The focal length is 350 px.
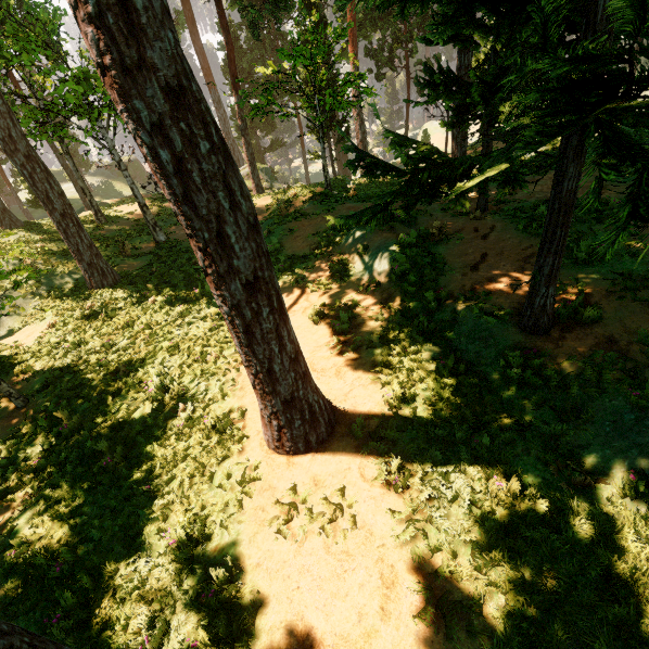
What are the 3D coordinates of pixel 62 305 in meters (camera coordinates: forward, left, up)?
(14.57, 11.19, 0.81)

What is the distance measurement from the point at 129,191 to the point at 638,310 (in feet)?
231

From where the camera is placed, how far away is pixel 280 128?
76.7 metres

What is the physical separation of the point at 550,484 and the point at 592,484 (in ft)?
1.57

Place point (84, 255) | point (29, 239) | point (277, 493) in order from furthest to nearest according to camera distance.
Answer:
point (29, 239)
point (84, 255)
point (277, 493)

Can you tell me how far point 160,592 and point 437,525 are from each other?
403 cm

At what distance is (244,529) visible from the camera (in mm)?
5437

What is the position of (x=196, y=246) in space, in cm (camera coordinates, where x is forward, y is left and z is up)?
(418, 155, 94)

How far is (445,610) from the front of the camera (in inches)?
156

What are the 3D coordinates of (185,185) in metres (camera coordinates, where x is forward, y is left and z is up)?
(3.71, 1.51, 1.50)

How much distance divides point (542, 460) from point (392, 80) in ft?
291

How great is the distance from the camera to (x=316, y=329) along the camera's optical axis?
9.33 metres

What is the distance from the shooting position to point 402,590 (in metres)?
4.25

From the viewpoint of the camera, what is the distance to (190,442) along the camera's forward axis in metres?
7.16

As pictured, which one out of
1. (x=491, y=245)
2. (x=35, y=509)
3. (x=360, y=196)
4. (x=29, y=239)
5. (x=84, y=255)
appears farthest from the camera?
(x=29, y=239)

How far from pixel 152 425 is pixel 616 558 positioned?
819 cm

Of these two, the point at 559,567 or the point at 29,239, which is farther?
the point at 29,239

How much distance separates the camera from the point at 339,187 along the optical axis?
2429 centimetres

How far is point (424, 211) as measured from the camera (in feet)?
45.8

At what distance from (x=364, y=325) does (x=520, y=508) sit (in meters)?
5.15

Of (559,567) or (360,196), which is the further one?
(360,196)

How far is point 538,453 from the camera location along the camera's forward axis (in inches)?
207

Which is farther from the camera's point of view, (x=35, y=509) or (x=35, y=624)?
(x=35, y=509)
